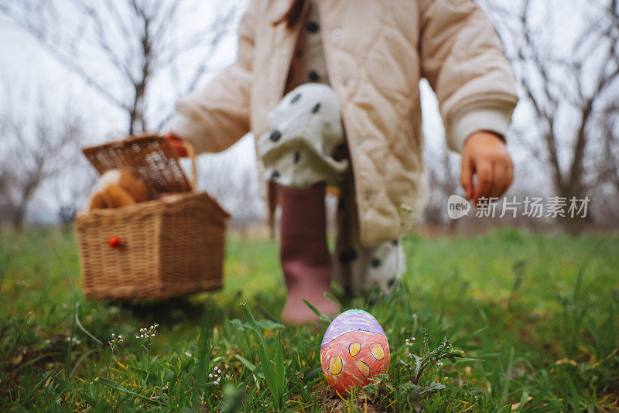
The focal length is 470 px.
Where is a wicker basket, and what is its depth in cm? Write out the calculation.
Pixel: (151, 229)
Edge pixels: (141, 136), (159, 297)
Span in the image = sqrt((159 - 141)**2 + (297 - 136)**2) = 162 px
Physical span ~ 28.6 cm
Depth = focal length * physical span / span in the image = 470 * 28.6 / 162 = 83.0 cm
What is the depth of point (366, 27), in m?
0.81
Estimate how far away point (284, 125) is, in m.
0.76
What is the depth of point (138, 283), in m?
0.80
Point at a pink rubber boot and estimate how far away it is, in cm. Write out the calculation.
Pixel: (305, 253)
Edge pixels: (300, 189), (308, 319)
Span in the image = sqrt((308 - 300)**2 + (319 - 189)**2) = 130 px
Physical span ~ 22.5 cm
Depth = focal length * physical span / span in the image = 470 * 22.5 / 130 = 81.3 cm
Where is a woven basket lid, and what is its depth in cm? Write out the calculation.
Pixel: (142, 162)
Edge pixels: (83, 148), (190, 184)
Span in the image = sqrt((190 - 83)**2 + (184 - 148)**2) = 113 px
Physical span ~ 21.2 cm
Depth = focal length * physical span / span in the image = 470 * 21.2 / 113 = 88.2 cm
